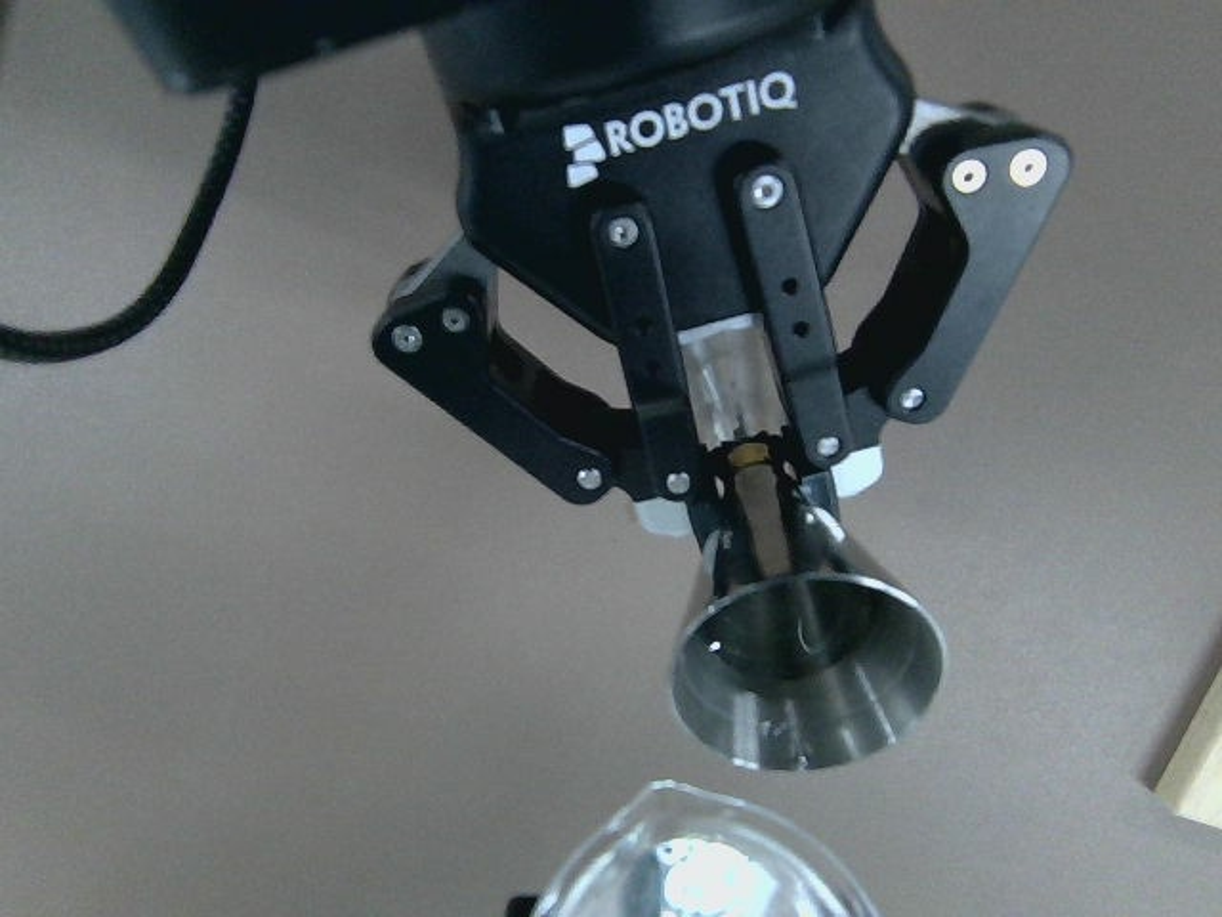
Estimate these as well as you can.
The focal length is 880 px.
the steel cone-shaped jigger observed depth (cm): 16.8
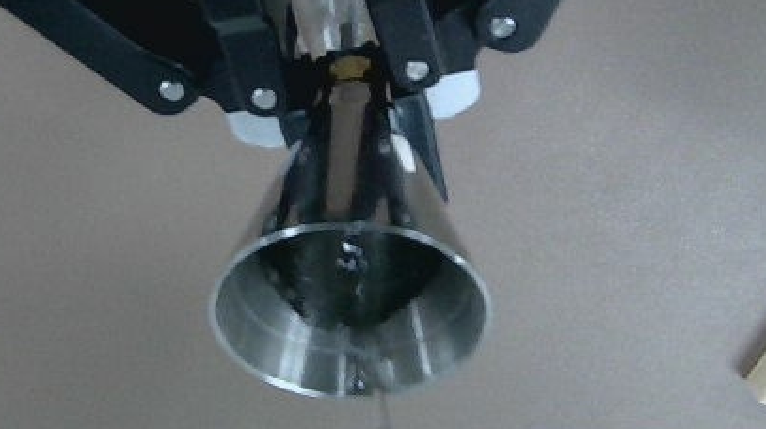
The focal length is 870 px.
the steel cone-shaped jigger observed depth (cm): 17.8
